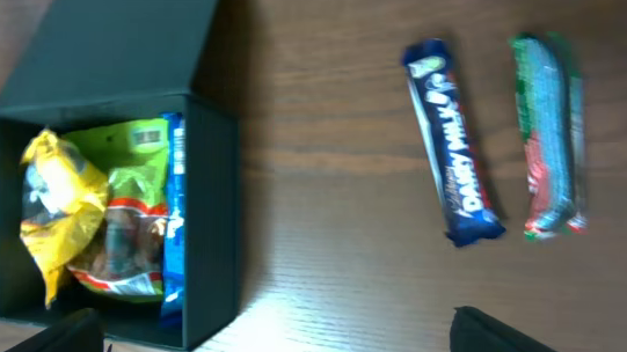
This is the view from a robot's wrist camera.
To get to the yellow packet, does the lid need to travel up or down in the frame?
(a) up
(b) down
(b)
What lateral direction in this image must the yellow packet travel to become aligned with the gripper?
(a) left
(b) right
(b)
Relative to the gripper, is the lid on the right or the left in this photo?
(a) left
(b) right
(a)
